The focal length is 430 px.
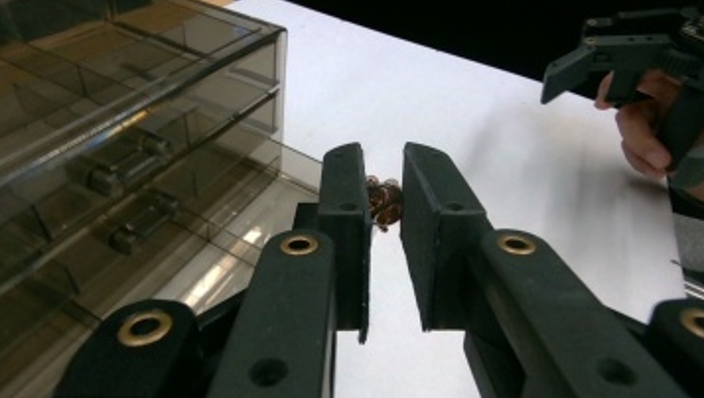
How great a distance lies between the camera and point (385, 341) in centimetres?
22.3

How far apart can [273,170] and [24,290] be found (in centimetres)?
16.3

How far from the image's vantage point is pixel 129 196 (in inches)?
7.02

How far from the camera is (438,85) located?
1.441ft

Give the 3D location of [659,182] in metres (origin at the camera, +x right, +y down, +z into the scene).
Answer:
(0.268, -0.015, 0.370)

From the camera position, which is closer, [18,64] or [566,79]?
[18,64]

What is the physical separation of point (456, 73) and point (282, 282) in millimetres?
443

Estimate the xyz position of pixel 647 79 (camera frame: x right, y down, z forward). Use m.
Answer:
(0.215, -0.087, 0.308)

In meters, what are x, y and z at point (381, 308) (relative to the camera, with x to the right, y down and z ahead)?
(0.017, 0.061, 0.239)

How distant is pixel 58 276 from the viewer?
162 mm

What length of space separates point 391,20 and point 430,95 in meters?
0.450

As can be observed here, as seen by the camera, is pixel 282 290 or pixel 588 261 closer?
pixel 282 290

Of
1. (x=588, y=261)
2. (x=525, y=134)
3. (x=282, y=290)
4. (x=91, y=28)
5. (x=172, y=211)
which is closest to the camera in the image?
(x=282, y=290)

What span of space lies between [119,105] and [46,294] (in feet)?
0.251

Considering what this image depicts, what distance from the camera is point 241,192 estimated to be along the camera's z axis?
270 millimetres

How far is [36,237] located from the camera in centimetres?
14.6

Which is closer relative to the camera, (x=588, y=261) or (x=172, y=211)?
(x=172, y=211)

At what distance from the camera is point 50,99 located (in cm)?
22.8

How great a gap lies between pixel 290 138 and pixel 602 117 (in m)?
0.329

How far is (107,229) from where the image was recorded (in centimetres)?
17.5

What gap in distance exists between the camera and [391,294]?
246mm

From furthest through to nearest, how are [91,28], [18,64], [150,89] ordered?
[91,28] > [18,64] > [150,89]

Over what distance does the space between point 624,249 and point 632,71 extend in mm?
122
